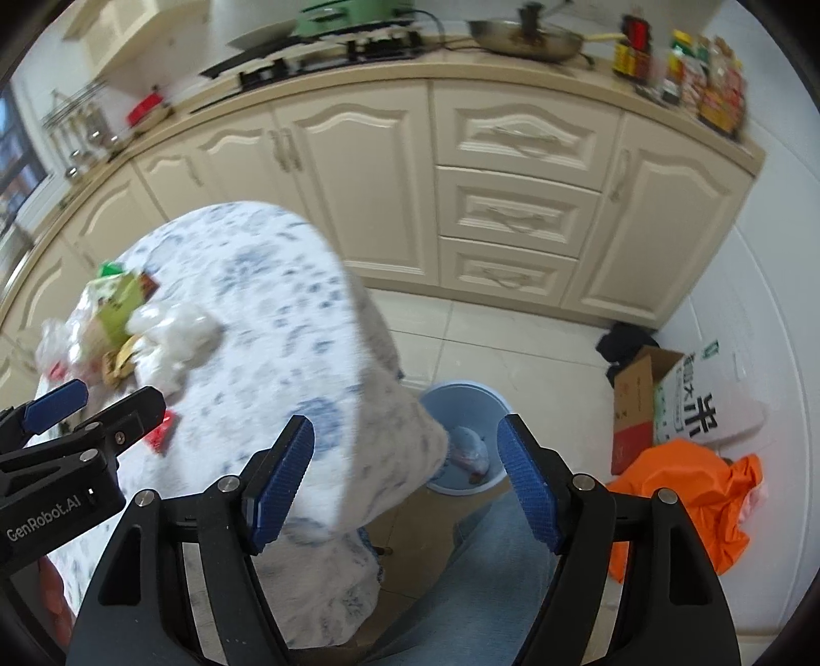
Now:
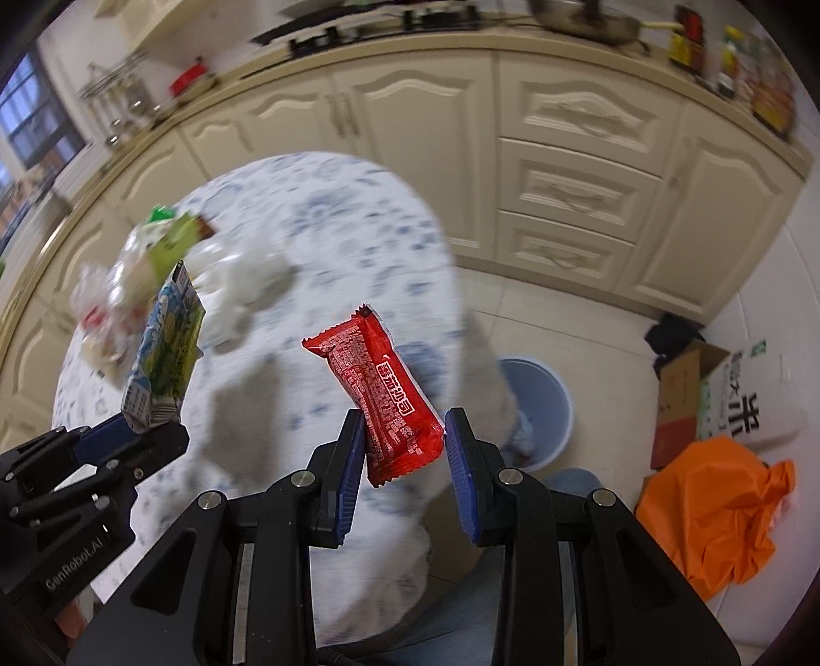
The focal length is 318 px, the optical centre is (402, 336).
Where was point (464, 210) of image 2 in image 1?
[405, 238]
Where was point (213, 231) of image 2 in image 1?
[156, 285]
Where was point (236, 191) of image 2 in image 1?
[177, 242]
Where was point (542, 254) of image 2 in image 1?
[486, 276]
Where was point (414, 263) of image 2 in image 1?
[321, 322]
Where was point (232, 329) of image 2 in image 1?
[175, 383]
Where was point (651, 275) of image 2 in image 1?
[598, 287]
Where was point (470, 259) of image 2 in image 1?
[416, 285]
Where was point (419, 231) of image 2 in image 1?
[327, 289]
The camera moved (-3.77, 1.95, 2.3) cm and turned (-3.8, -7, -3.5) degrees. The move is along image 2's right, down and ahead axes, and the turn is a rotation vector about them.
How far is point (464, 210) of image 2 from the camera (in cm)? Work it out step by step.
In image 1: (405, 238)
Lens distortion: too large to triangulate
Estimated depth ≈ 83.7 cm
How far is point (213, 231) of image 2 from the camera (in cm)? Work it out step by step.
In image 1: (156, 285)
Lens distortion: too large to triangulate
Estimated depth ≈ 28.7 cm
